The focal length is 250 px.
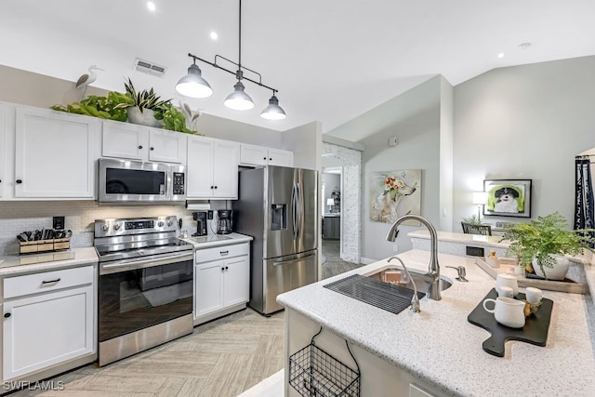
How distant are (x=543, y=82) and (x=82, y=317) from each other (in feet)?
21.6

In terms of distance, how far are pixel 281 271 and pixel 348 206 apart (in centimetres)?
297

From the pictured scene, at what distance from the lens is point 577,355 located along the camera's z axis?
0.85m

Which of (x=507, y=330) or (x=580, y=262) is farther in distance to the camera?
(x=580, y=262)

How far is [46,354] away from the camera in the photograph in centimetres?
187

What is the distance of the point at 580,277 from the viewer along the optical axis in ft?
5.03

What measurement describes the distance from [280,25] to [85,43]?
6.22 ft

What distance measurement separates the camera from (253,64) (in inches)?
123

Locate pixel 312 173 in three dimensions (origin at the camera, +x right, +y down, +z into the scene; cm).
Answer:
(21, -34, 346)

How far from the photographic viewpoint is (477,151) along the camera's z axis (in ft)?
15.1

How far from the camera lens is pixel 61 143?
2.11 metres

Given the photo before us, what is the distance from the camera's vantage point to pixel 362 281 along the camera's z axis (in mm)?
1525

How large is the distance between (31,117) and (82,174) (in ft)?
1.70

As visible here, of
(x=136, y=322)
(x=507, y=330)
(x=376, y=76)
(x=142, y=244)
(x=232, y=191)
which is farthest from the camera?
(x=376, y=76)

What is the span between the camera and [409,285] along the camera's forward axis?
5.90ft

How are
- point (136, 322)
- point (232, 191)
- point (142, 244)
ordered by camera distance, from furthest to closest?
point (232, 191) → point (142, 244) → point (136, 322)

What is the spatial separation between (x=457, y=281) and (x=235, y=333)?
7.02 ft

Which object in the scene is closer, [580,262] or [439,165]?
[580,262]

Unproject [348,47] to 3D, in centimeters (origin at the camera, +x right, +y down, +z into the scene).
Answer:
(63, -187, 317)

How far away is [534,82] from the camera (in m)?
4.12

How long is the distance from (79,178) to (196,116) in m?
1.39

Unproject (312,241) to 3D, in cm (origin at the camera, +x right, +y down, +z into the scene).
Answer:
(21, 58, 349)

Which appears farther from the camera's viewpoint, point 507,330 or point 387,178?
point 387,178
